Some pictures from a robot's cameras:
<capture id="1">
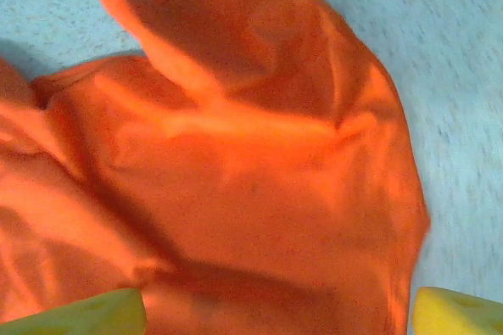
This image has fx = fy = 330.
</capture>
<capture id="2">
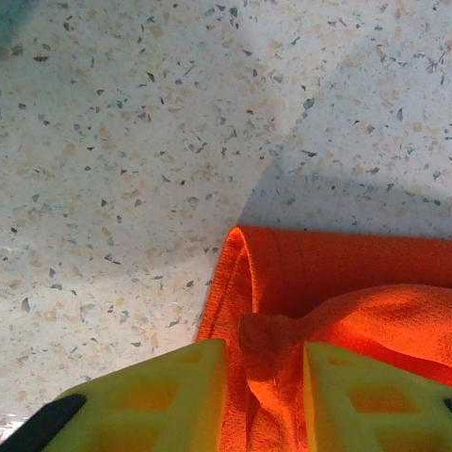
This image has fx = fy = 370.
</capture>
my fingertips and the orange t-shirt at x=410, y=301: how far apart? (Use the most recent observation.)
44 mm.

